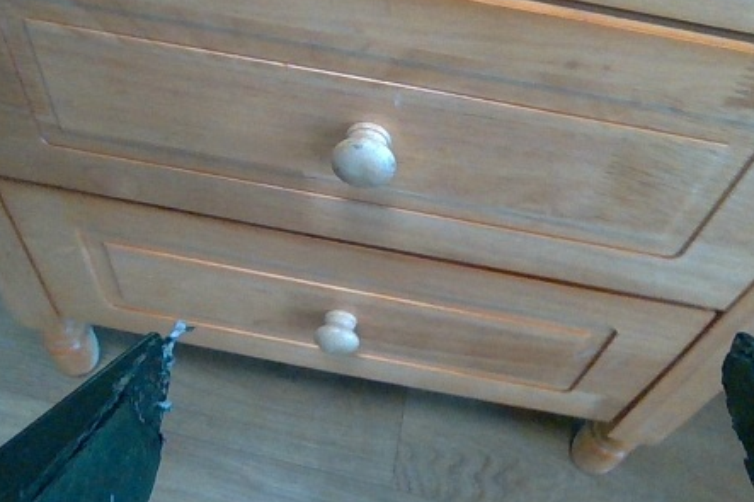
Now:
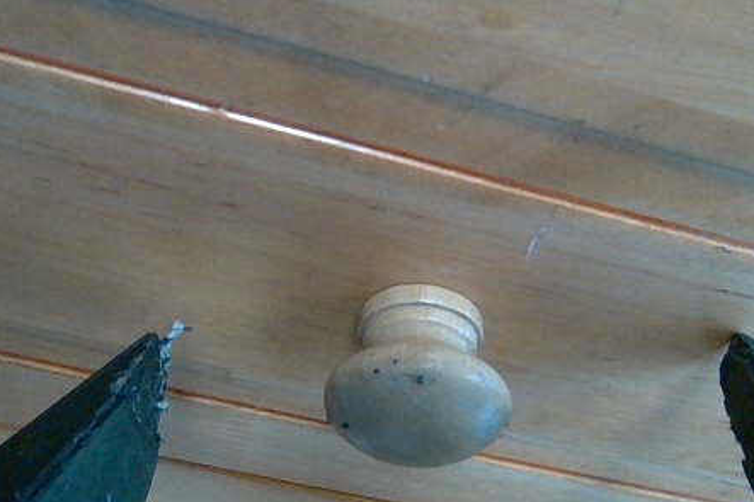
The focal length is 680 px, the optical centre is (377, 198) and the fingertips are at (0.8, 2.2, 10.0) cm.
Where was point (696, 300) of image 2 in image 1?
[461, 119]
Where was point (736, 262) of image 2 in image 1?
[467, 102]
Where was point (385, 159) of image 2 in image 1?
[340, 75]
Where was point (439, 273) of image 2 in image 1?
[368, 116]
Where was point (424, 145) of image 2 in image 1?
[351, 69]
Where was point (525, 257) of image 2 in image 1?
[396, 107]
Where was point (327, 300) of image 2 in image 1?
[332, 132]
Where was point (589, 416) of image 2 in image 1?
[448, 180]
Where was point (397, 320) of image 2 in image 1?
[354, 133]
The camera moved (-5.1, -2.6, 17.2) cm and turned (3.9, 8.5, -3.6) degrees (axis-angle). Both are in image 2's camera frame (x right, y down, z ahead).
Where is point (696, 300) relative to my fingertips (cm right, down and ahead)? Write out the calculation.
In image 1: (461, 119)
Lens distortion: small
With the camera's turn undone = (461, 119) rotated by (-3.9, -8.5, 3.6) degrees = (363, 168)
Disparity in x = 363 - 696 = -333 px
Pixels from centre = 363 - 377 = -14 px
Depth = (focal length * move right - pixels from centre * move ahead) / disparity = (680 * (-5.1) - (-14) * 17.2) / (-333) = (-3468 - (-240.8)) / (-333) = -3227.2 / (-333) = 9.7 cm
Right of the camera = (x - centre x) * depth / focal length = (696 - 377) * 9.7 / 680 = 4.6 cm
Down from the camera = (y - centre y) * depth / focal length = (300 - 198) * 9.7 / 680 = 1.5 cm
Offset = (right, down, depth) - fingertips = (4.6, 1.5, 9.7) - (0.8, 2.2, 10.0) = (3.8, -0.7, -0.3) cm
Is that point where the fingertips would close? maybe
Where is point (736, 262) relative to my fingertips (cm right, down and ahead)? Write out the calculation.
In image 1: (467, 102)
Lens distortion: small
With the camera's turn undone = (467, 102) rotated by (-3.9, -8.5, 3.6) degrees = (370, 152)
Disparity in x = 370 - 736 = -366 px
Pixels from centre = 370 - 377 = -7 px
Depth = (focal length * move right - pixels from centre * move ahead) / disparity = (680 * (-5.1) - (-7) * 17.2) / (-366) = (-3468 - (-120.4)) / (-366) = -3347.6 / (-366) = 9.1 cm
Right of the camera = (x - centre x) * depth / focal length = (736 - 377) * 9.1 / 680 = 4.8 cm
Down from the camera = (y - centre y) * depth / focal length = (262 - 198) * 9.1 / 680 = 0.9 cm
Offset = (right, down, depth) - fingertips = (4.8, 0.9, 9.1) - (0.8, 2.2, 10.0) = (4.0, -1.3, -0.9) cm
Is that point where the fingertips would close? maybe
